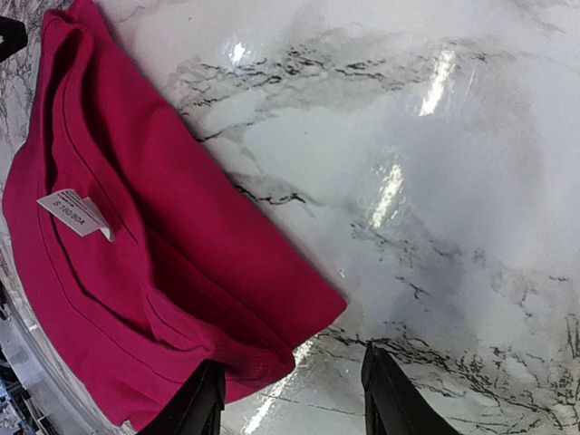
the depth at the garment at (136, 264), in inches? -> Estimated at 4.7in.
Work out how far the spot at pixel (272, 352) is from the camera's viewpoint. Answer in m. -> 0.101m or so.
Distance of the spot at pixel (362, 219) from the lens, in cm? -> Approximately 9.9cm.
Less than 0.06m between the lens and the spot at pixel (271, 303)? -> No
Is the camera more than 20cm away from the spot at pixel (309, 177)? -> No
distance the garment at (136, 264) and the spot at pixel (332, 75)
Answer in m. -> approx 0.104m
